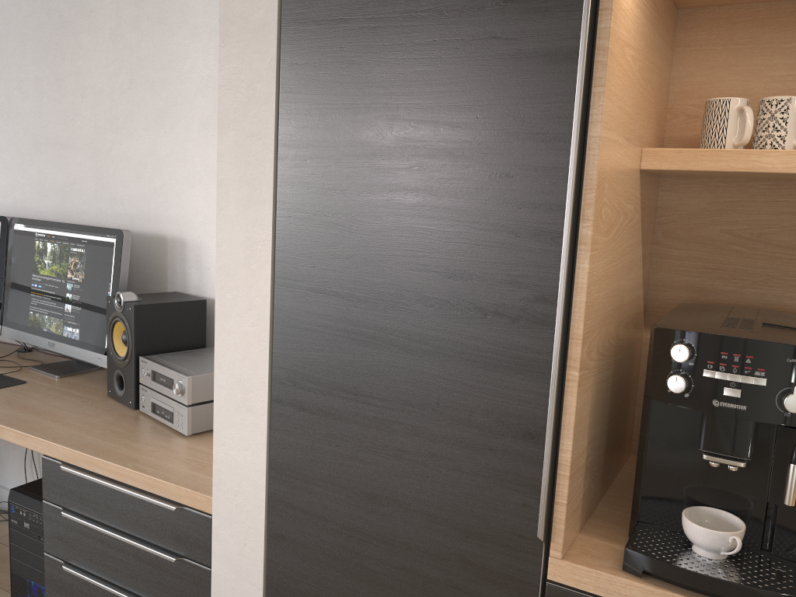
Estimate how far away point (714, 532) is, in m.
1.10
